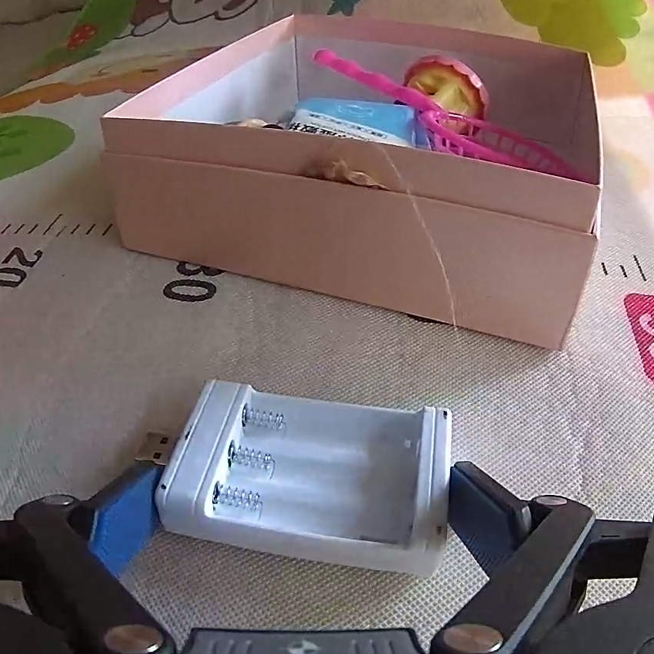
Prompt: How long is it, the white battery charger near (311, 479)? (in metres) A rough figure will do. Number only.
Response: 0.07

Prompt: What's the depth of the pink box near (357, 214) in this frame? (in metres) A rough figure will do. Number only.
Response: 0.20

